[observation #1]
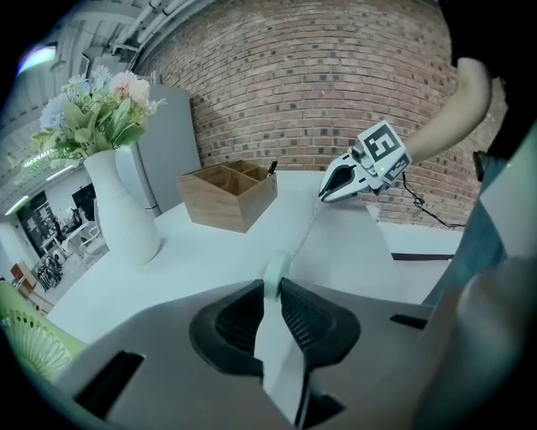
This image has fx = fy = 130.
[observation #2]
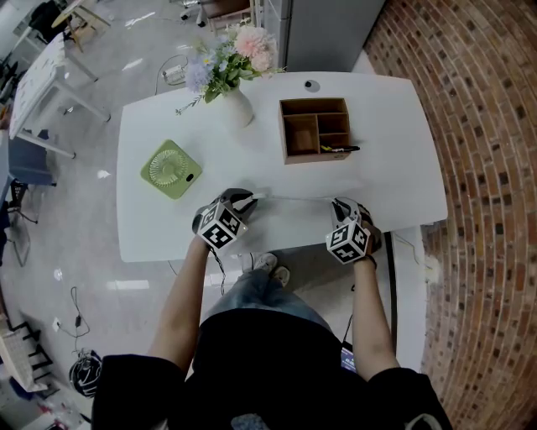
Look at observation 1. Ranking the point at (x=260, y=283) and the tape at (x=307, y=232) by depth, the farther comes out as the tape at (x=307, y=232).
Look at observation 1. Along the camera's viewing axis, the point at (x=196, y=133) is 0.92 m out.
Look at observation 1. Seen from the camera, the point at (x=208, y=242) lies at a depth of 0.22 m.
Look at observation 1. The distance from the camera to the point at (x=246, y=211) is 0.23 m.
